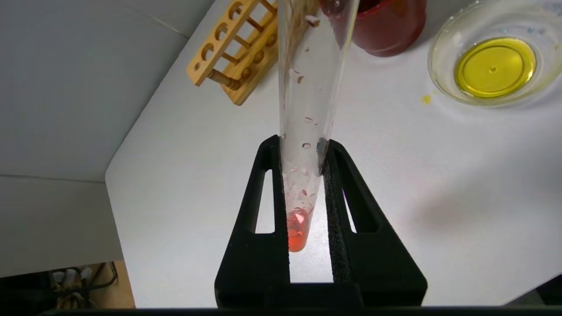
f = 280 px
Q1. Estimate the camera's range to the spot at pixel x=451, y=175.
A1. Roughly 25.6 cm from the viewpoint.

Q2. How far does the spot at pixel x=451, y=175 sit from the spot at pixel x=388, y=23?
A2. approx 14.9 cm

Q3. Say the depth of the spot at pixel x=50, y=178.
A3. About 60.9 cm.

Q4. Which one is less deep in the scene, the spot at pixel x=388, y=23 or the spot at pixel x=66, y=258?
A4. The spot at pixel x=388, y=23 is in front.

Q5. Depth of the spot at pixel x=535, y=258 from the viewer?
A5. Roughly 21.4 cm.

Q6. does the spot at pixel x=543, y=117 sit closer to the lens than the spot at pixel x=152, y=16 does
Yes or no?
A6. yes

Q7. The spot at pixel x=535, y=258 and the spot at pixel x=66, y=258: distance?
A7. My estimate is 106.8 cm.

